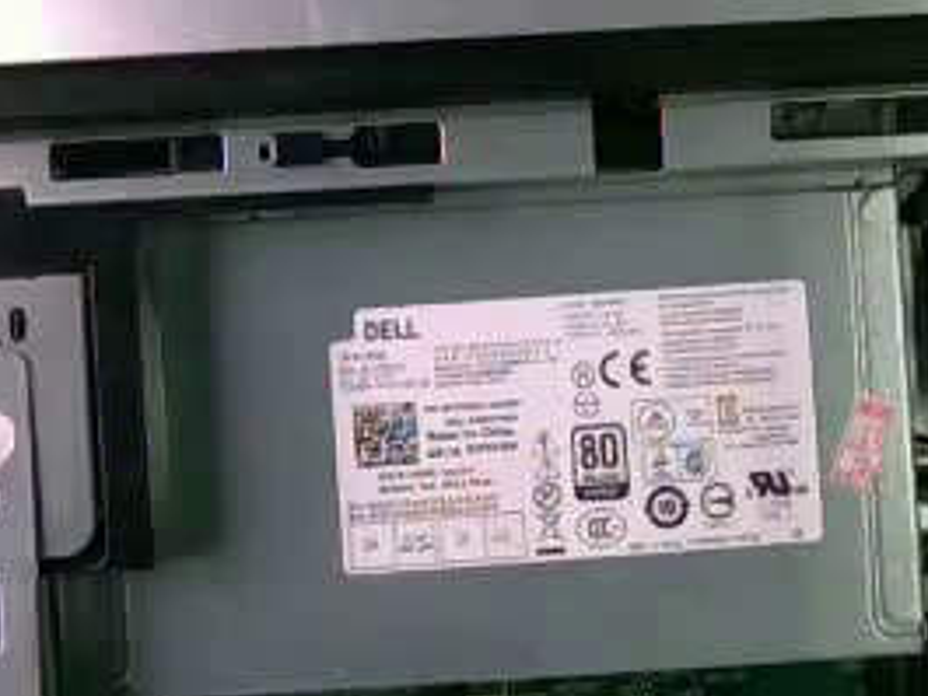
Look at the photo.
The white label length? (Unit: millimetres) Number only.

77

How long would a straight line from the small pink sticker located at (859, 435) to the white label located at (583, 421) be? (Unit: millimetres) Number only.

45

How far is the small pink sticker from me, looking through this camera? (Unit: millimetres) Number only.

225

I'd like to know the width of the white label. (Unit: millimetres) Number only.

42

